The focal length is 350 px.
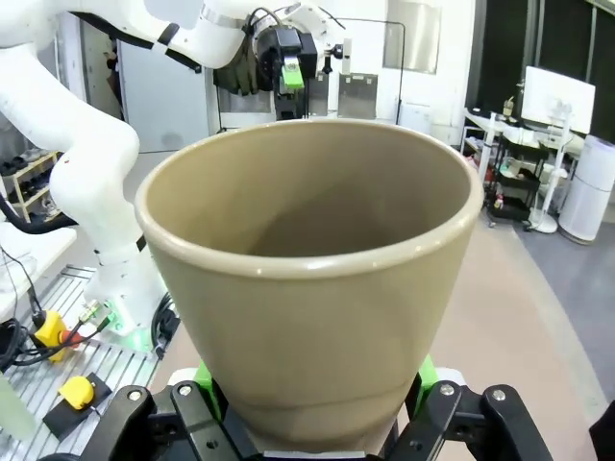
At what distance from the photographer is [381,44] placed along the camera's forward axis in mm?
3244

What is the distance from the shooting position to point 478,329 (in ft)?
1.589

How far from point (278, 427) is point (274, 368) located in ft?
0.113

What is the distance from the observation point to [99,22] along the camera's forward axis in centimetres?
46.0

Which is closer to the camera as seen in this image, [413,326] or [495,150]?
[413,326]

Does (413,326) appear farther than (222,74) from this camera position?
No

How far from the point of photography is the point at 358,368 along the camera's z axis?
2.88 inches

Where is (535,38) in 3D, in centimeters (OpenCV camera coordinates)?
(267.1, -242.3, 296.2)

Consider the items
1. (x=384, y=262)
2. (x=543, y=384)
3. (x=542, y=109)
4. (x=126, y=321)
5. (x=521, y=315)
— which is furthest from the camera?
(x=542, y=109)

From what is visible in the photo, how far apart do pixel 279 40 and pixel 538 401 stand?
0.585 metres

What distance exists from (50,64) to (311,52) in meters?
3.124

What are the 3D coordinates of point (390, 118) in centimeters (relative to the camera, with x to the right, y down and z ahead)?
(92.5, -142.6, 370.4)

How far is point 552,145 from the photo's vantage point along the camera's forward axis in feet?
7.279

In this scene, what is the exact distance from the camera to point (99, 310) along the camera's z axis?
60.8 cm

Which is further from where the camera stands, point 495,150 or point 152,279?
point 495,150

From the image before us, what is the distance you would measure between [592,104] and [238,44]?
2847 millimetres

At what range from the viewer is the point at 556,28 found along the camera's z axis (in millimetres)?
2779

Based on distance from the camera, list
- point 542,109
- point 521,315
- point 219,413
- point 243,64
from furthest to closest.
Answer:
point 243,64 → point 542,109 → point 521,315 → point 219,413

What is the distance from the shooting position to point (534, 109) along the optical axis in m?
2.114

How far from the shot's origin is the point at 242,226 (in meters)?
0.119

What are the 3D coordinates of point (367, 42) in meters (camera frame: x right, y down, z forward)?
(0.624, -2.145, 3.246)

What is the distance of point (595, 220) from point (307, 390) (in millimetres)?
3107

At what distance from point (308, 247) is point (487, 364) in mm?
425
